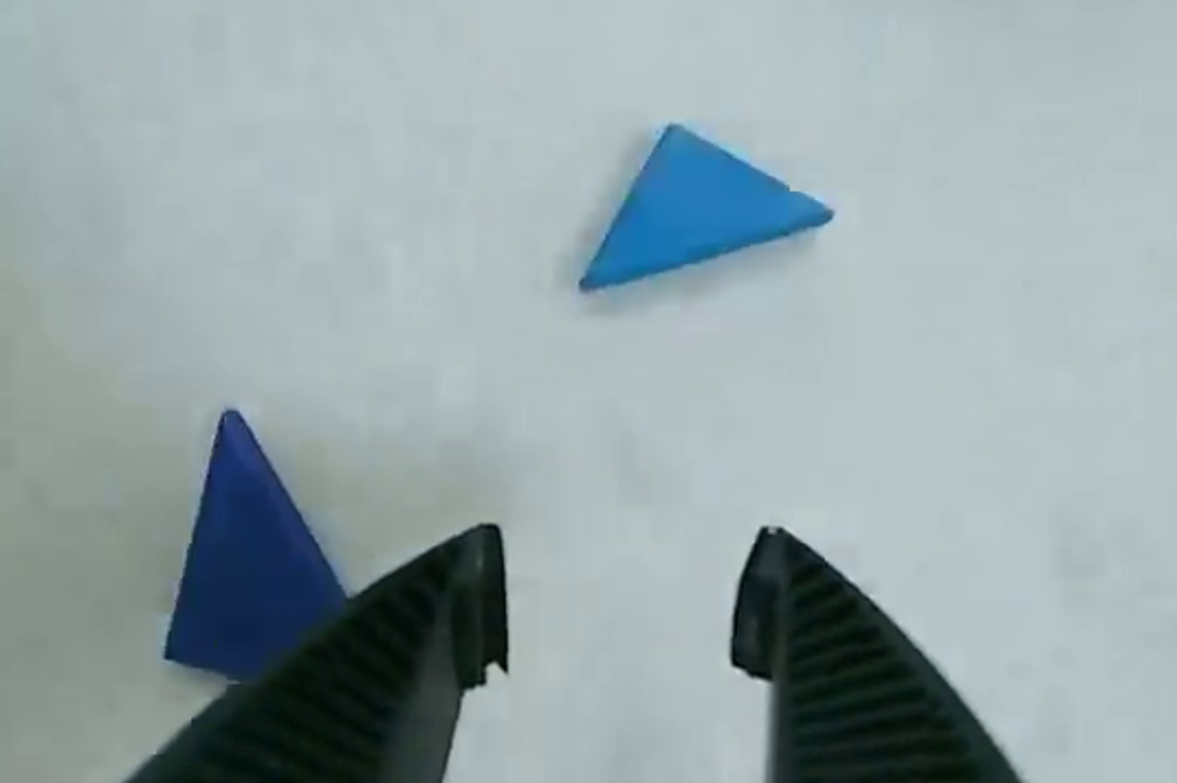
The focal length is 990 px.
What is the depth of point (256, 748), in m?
0.089
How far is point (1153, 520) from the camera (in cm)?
17.7
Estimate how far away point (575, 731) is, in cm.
18.8
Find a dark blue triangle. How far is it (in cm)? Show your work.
Location: (258, 577)
Edges: (191, 535), (330, 568)
Size in pixels = √((330 - 191)² + (568 - 535)²) = 143 px
Real size ≈ 2.7 cm
Depth = focal length · real size / size in pixels = 990 · 2.7 / 143 = 18.7 cm
